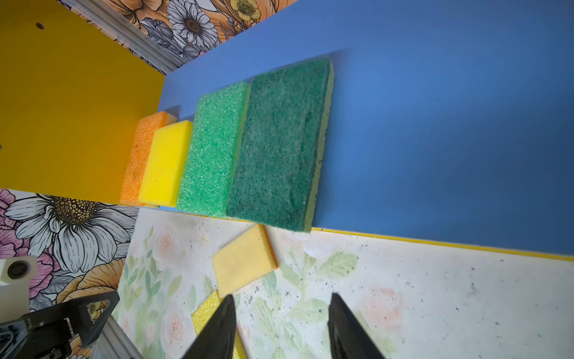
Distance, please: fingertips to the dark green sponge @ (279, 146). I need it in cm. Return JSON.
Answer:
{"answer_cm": 9.2}
